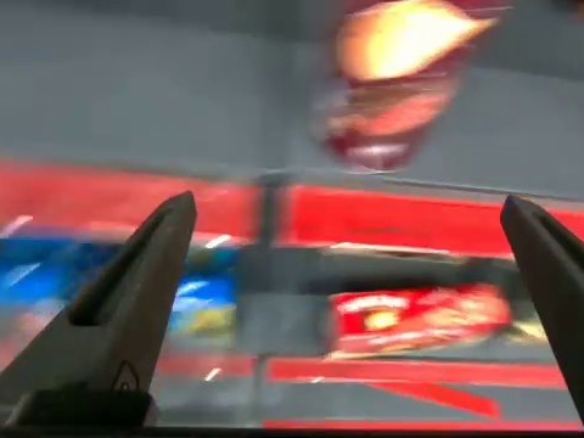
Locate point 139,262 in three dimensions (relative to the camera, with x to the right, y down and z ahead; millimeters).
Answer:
(-36, 10, 97)

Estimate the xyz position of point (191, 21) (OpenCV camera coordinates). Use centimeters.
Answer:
(-7.7, -15.3, 31.2)

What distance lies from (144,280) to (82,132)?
18.6 cm

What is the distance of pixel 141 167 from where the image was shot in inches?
9.34

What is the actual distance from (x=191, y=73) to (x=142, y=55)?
0.038 meters

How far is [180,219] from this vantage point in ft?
0.377

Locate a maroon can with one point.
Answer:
(392, 73)

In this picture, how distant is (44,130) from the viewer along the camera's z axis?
0.239 m

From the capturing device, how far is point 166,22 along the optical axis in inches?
12.12

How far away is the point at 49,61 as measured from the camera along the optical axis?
0.272 metres

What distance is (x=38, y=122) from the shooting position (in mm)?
242

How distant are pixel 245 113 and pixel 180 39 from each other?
0.294 feet

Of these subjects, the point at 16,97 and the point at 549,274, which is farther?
the point at 16,97

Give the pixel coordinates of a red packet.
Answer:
[422, 320]

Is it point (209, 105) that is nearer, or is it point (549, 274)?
point (549, 274)

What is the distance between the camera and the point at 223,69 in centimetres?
28.3

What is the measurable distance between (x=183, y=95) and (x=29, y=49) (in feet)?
0.357

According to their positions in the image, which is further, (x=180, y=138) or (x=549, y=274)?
(x=180, y=138)

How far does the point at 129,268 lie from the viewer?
95 mm
